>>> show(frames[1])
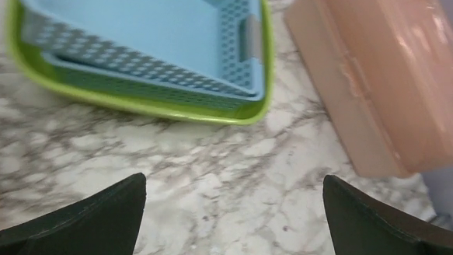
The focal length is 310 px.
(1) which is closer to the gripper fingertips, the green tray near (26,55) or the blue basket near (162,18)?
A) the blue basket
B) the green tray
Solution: B
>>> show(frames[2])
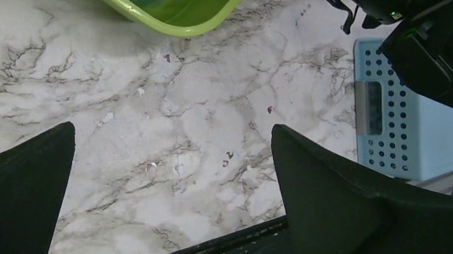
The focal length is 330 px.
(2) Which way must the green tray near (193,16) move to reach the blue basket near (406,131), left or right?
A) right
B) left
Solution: A
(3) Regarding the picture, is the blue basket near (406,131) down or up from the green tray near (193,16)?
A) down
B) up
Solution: A
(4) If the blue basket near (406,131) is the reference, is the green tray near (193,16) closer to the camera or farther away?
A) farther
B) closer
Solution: B
